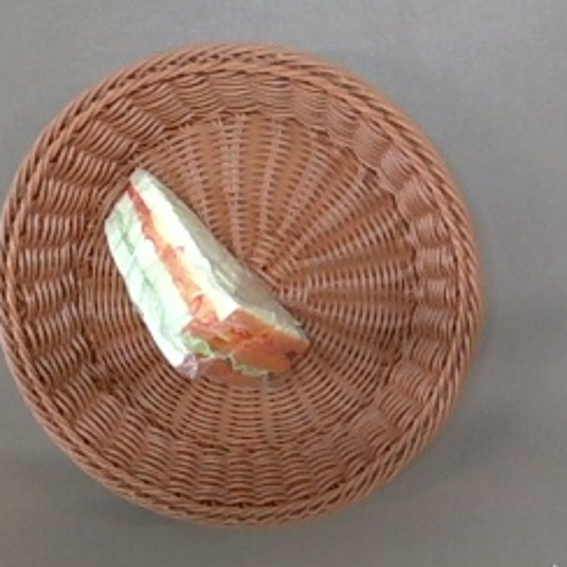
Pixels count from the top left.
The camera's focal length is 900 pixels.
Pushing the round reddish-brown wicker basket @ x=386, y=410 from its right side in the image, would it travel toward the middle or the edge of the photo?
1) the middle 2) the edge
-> 1) the middle
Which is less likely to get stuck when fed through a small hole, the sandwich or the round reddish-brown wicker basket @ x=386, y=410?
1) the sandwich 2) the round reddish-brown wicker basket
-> 1) the sandwich
